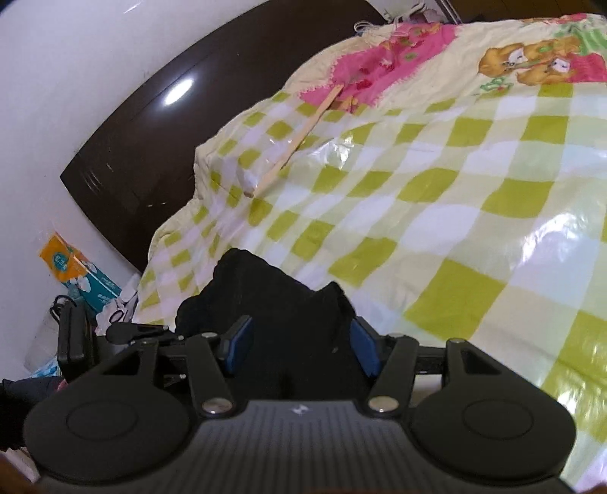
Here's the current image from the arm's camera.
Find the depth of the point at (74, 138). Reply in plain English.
It's roughly 30.7 inches from the lens.
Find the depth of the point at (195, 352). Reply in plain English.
It's roughly 3.1 inches from the lens.
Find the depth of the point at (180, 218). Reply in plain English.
It's roughly 33.4 inches from the lens.
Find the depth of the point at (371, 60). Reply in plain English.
It's roughly 27.7 inches from the lens.
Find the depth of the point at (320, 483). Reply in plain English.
It's roughly 1.4 inches from the lens.
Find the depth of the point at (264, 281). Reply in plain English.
It's roughly 13.1 inches from the lens.
